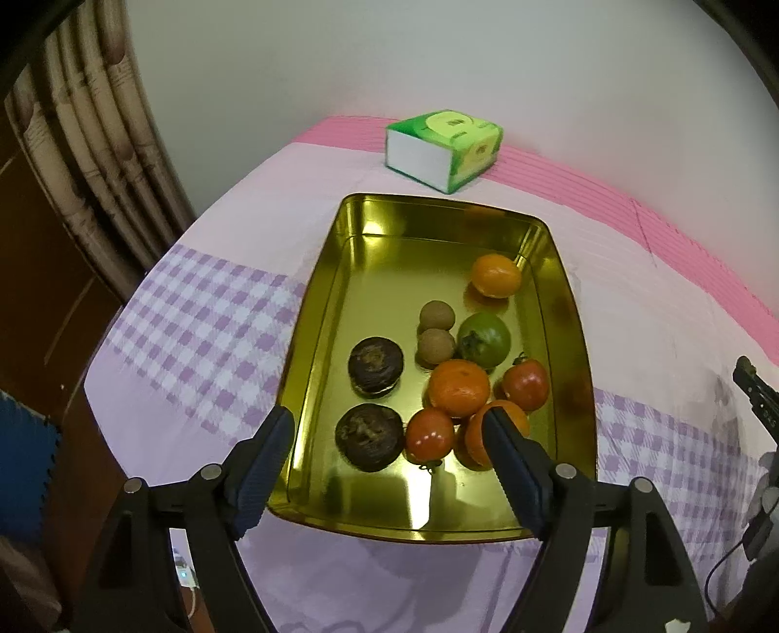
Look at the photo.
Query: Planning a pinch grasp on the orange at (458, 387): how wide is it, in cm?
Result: 3.8 centimeters
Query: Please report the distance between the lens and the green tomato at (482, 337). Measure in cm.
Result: 18.6 centimeters
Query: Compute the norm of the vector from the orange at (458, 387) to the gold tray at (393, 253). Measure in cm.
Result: 14.0 centimeters
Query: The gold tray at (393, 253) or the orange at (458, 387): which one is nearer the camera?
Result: the orange
